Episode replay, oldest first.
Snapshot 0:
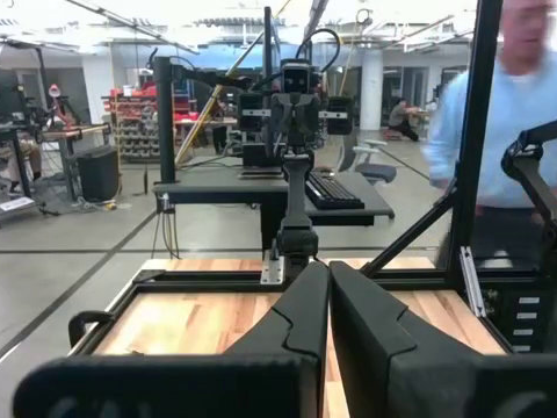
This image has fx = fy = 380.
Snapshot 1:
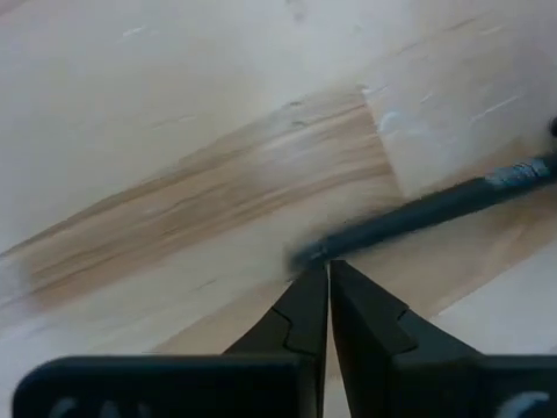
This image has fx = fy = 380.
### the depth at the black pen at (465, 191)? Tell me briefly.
Maybe 0.12 metres.

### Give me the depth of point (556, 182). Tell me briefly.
Estimated at 0.13 metres.

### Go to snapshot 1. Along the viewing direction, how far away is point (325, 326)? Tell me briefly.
0.07 metres.

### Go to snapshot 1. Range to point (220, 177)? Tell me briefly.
I'd say 0.11 metres.

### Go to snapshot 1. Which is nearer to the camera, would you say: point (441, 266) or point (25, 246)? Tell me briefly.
Looks like point (25, 246).

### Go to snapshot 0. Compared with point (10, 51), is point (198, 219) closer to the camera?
Yep.

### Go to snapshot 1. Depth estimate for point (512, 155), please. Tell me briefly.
I'd say 0.13 metres.

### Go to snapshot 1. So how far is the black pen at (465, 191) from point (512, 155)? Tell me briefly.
That's roughly 0.02 metres.

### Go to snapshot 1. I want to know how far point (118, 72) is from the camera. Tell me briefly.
Around 0.10 metres.

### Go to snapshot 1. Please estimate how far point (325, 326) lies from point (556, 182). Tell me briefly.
They're about 0.11 metres apart.

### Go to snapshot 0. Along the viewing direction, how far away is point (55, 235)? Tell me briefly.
It's about 3.02 metres away.

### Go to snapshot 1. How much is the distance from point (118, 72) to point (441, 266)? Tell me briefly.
About 0.12 metres apart.

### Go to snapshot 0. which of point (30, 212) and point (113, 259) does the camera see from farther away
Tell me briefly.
Point (30, 212) sits farther back.

